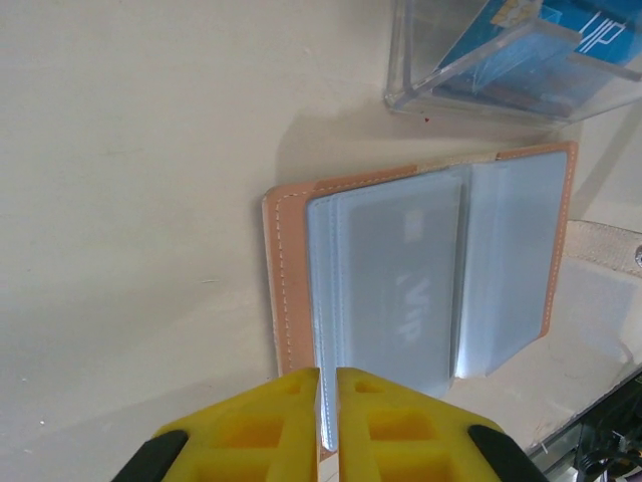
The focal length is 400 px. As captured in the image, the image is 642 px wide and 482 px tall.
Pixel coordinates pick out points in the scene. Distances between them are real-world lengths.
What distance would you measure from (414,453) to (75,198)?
8.7 centimetres

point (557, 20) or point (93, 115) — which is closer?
point (93, 115)

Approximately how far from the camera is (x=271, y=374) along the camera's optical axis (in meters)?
0.131

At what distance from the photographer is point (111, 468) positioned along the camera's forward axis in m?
0.110

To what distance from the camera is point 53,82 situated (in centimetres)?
8.2

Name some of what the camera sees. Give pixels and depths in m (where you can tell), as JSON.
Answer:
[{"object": "clear plastic box", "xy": [502, 60]}, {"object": "grey card", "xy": [401, 272], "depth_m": 0.136}]

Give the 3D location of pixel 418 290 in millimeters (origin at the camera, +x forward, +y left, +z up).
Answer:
(142, -35, -18)

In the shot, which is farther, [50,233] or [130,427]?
[130,427]

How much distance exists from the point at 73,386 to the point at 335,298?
75 mm

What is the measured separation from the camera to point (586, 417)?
0.300 m

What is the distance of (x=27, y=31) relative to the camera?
0.078 meters

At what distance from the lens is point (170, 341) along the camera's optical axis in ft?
0.358

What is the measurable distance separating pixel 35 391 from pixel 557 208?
20.7 cm

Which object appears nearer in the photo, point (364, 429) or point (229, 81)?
point (364, 429)

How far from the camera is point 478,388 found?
20.4 centimetres

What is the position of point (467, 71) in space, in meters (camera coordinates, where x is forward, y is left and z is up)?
(0.124, -0.046, 0.053)

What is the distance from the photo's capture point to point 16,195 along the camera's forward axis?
0.273 ft

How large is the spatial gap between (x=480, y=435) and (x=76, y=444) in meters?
0.101
